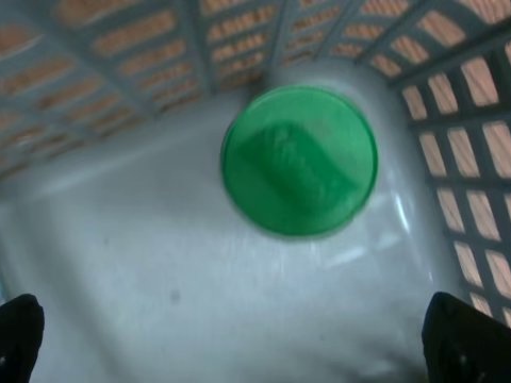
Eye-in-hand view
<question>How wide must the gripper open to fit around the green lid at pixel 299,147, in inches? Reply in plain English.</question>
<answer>Measured across, the green lid at pixel 299,147 comes to 2.4 in.</answer>
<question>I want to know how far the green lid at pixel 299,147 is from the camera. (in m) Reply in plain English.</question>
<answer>The green lid at pixel 299,147 lies at roughly 0.142 m from the camera.</answer>
